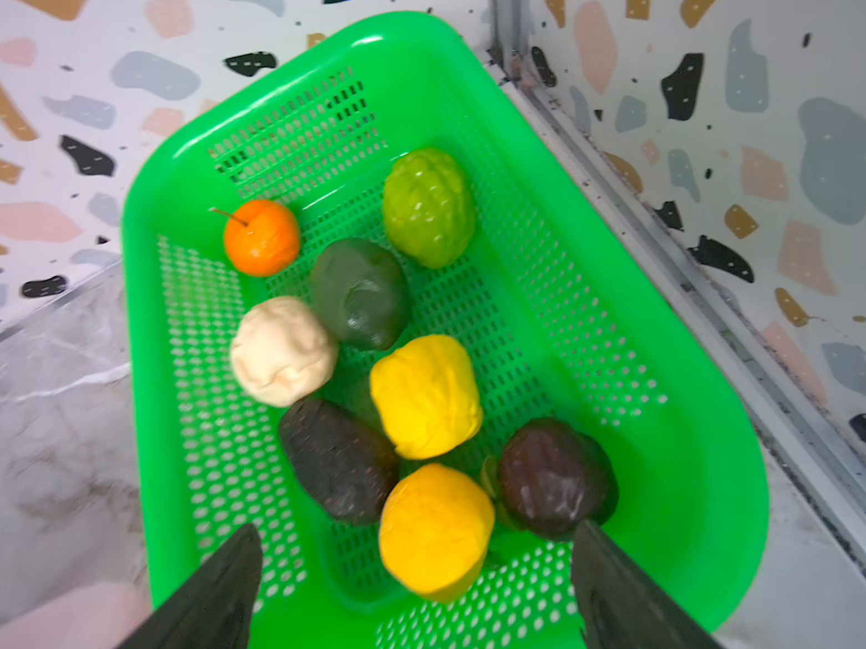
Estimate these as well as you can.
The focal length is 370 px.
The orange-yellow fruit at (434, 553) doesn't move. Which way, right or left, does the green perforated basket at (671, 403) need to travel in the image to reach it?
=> Left.
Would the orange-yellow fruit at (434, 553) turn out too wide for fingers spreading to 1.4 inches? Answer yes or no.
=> Yes.
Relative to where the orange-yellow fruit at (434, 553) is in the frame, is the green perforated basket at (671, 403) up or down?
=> Up.
